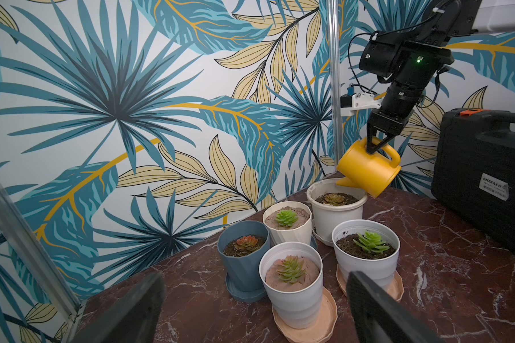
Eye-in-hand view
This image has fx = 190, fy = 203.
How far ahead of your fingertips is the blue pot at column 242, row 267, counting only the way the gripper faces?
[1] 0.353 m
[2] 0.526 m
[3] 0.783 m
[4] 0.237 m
4
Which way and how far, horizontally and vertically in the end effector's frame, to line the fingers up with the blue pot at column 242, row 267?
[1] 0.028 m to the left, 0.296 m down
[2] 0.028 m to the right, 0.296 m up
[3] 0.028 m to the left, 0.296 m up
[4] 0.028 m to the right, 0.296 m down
1
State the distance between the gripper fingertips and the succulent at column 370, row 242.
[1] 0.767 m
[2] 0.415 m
2
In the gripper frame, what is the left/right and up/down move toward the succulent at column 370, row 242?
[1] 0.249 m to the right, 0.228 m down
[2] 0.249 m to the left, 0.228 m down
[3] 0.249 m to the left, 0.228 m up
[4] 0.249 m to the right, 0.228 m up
1
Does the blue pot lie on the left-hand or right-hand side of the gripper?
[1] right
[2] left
2
